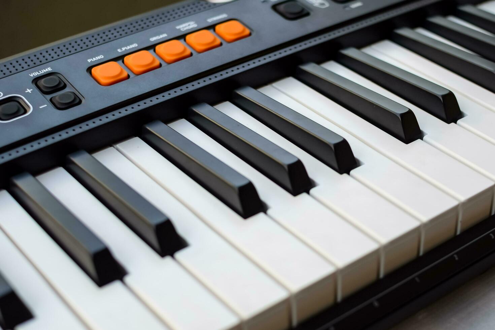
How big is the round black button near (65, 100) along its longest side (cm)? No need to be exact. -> Around 1 centimeter long.
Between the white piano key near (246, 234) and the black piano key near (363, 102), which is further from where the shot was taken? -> The black piano key is more distant.
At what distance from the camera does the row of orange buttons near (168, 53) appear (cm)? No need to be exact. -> 36 centimeters or so.
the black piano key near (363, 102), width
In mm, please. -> About 10 millimeters.
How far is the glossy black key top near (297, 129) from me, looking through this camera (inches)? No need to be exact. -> Depth: 13 inches.
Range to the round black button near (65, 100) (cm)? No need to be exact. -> Its depth is about 34 centimeters.
